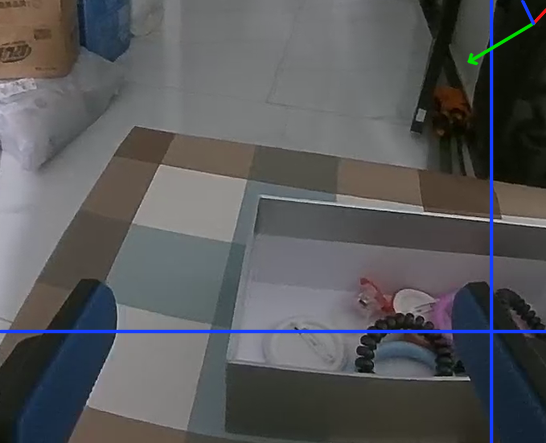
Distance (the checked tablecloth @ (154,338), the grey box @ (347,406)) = 0.11 metres
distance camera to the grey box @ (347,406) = 0.18 metres
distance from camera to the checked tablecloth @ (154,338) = 0.24 metres
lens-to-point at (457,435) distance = 0.20 metres
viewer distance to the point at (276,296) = 0.27 metres
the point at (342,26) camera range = 1.71 metres
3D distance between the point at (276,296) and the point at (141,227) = 0.10 metres
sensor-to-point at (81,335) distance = 0.09 metres
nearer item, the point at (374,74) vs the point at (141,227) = The point at (141,227)
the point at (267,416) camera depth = 0.20 metres
